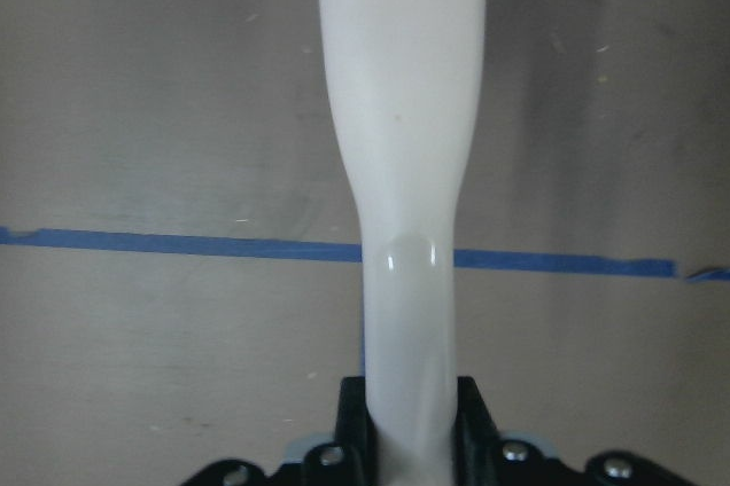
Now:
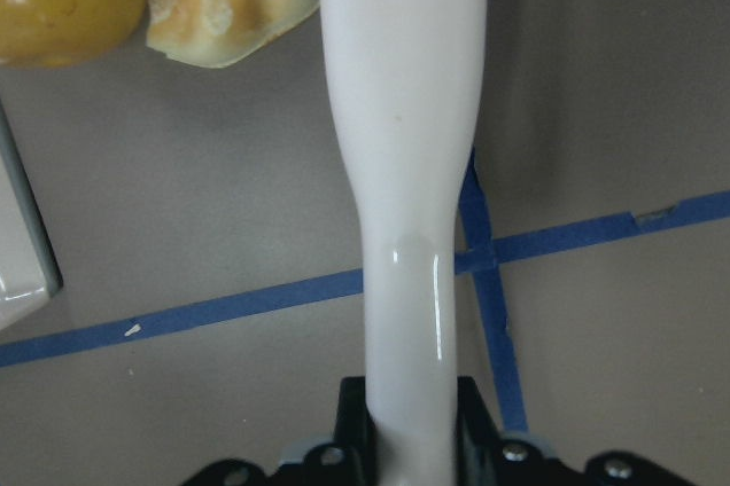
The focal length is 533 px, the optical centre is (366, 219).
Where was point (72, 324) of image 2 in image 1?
out of view
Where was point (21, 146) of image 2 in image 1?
out of view
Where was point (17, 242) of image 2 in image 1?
out of view
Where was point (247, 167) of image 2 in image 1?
out of view
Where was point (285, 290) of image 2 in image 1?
out of view
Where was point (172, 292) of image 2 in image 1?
out of view
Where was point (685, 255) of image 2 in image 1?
[43, 266]
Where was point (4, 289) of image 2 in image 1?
out of view
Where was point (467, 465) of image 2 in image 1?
on the gripper
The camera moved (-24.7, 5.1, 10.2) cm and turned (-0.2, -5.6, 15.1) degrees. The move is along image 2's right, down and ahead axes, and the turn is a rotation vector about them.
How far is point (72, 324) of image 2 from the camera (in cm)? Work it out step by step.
In image 1: out of view, so can't triangulate
Depth by eye ≈ 21.5 cm
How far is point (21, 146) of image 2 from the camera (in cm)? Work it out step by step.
In image 1: out of view, so can't triangulate
Depth by eye ≈ 19.5 cm
